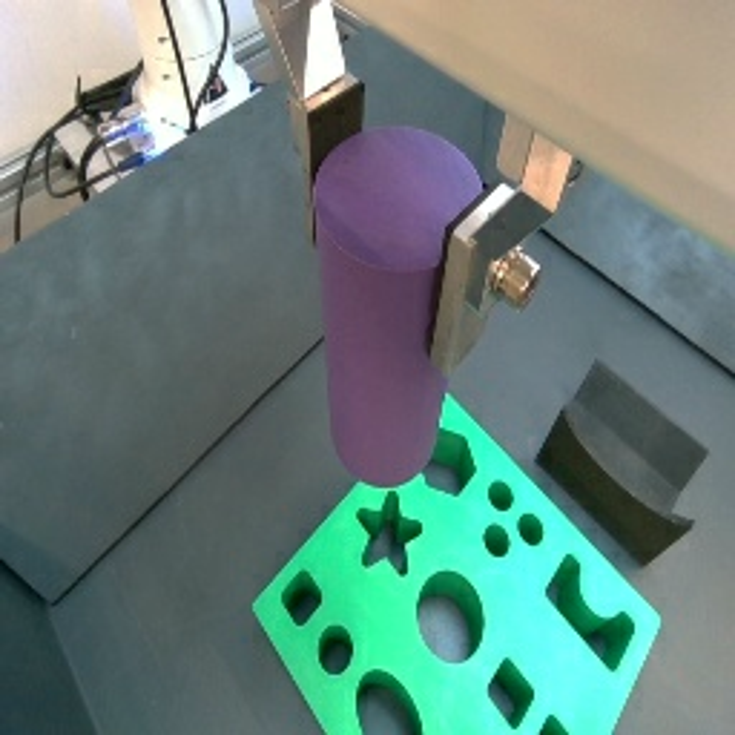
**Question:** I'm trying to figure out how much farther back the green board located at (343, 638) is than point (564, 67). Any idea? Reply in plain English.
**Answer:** Something like 31.3 centimeters.

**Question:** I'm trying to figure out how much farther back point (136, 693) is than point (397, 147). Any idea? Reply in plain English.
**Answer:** Something like 23.3 centimeters.

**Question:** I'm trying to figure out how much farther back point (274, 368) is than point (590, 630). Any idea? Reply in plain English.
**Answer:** Something like 12.9 centimeters.

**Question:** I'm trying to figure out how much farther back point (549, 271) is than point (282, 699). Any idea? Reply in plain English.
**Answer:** Something like 22.4 centimeters.

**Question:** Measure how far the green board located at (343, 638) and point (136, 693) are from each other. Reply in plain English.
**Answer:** I'd say 17.5 centimeters.

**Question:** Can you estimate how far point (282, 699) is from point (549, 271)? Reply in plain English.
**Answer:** Roughly 49.0 centimeters in a straight line.

